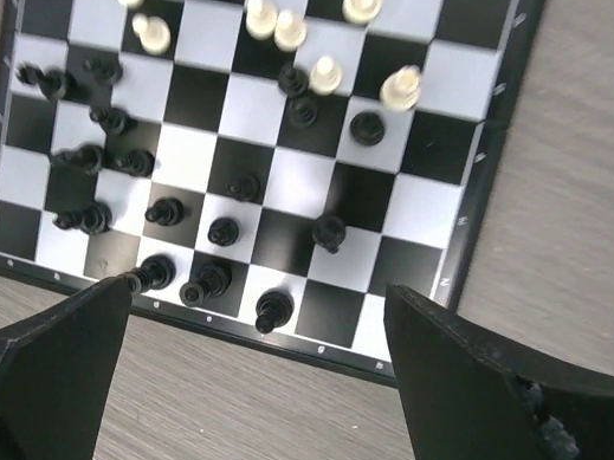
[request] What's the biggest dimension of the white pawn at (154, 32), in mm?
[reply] That's around 22 millimeters.
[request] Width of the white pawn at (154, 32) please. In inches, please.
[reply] roughly 0.6 inches
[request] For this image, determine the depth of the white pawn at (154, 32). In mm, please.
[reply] The white pawn at (154, 32) sits about 235 millimeters away.
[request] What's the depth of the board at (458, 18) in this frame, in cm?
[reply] I'd estimate 21.7 centimeters.
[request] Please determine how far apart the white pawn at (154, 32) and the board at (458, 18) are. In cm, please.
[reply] About 14.9 centimeters apart.
